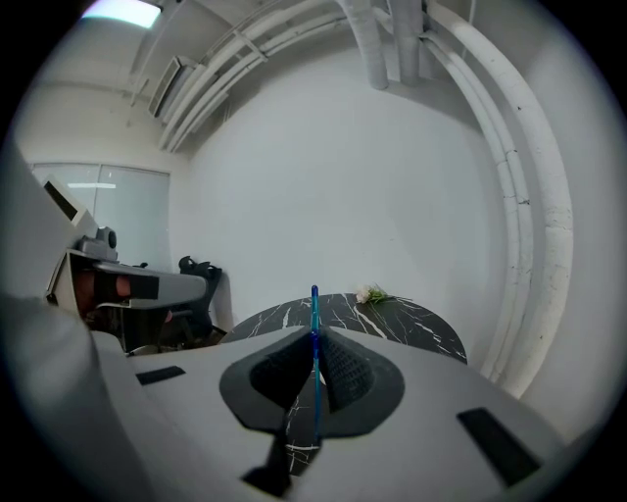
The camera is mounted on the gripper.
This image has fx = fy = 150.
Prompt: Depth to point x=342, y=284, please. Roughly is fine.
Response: Estimated at 899 millimeters.

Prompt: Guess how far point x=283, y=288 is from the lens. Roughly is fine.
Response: It's roughly 1100 millimeters from the lens.

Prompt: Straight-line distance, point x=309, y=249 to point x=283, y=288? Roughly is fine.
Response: Best guess: 378 millimeters.

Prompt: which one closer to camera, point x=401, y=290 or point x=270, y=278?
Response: Should be point x=401, y=290.

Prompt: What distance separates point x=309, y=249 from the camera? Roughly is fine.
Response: Around 981 millimeters.

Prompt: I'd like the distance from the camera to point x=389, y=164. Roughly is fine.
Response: 724 millimeters.

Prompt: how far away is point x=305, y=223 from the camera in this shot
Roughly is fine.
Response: It's 978 millimeters away.

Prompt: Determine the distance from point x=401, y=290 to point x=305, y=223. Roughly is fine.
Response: It's about 721 millimeters.

